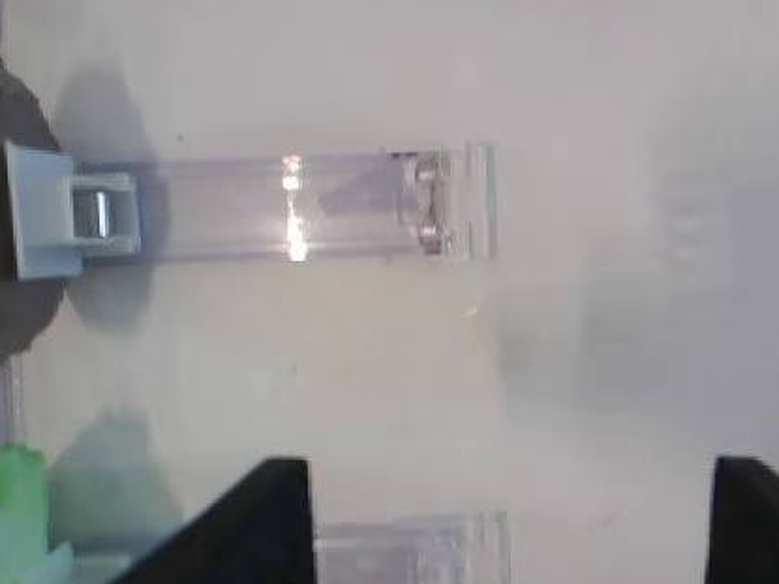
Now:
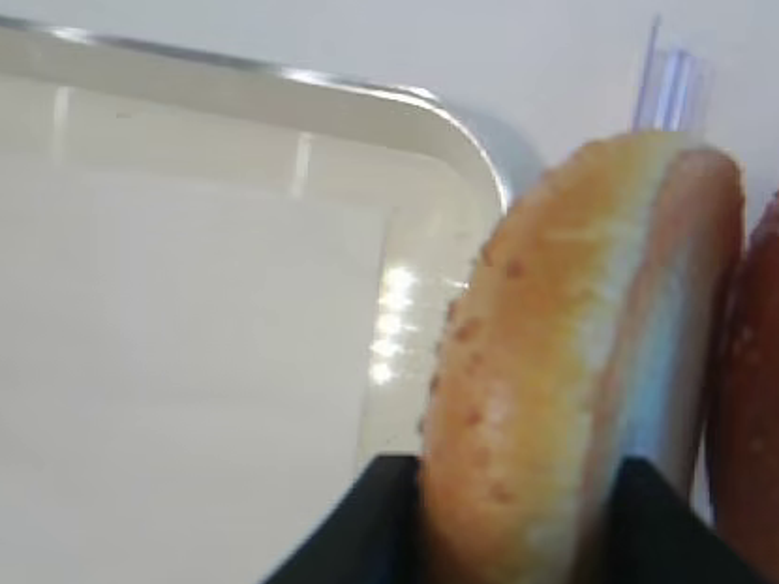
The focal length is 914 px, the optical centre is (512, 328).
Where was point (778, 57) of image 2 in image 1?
out of view
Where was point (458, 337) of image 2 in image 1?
out of view
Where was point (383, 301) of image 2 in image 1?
out of view
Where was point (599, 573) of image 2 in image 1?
on the gripper
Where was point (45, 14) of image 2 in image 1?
out of view
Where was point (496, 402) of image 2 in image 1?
out of view
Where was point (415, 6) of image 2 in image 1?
out of view
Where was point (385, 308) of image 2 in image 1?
out of view
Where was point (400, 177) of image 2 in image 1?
out of view
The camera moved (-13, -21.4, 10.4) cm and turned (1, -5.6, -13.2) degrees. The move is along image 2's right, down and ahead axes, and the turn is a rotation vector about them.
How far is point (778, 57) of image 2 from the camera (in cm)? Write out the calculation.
Same point in image 1: out of view, so can't triangulate
Depth by eye ≈ 20.8 cm
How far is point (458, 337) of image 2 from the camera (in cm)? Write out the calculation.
Same point in image 1: out of view, so can't triangulate
Depth by eye ≈ 10.4 cm
